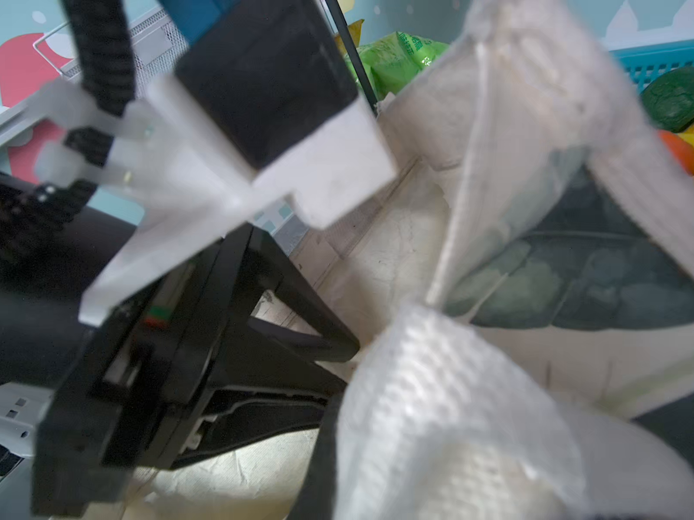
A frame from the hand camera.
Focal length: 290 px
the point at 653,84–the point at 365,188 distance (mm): 447
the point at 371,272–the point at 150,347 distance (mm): 115
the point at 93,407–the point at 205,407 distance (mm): 32
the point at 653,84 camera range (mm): 310
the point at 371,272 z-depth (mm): 174
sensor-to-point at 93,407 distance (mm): 71
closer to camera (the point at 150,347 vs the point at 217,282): point at 150,347
